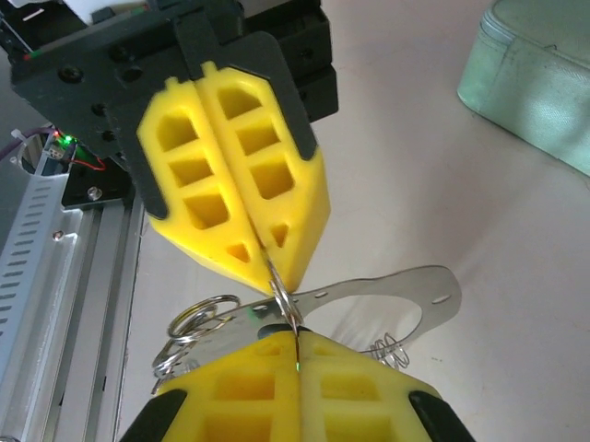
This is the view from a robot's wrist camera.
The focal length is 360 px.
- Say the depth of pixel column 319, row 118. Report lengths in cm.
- 15.9 cm
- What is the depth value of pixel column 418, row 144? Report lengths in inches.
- 14.6 in
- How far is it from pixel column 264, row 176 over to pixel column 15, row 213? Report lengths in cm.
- 37.6 cm
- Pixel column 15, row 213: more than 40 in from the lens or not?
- no
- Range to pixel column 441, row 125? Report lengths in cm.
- 38.2 cm
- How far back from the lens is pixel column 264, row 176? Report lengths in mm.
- 99 mm
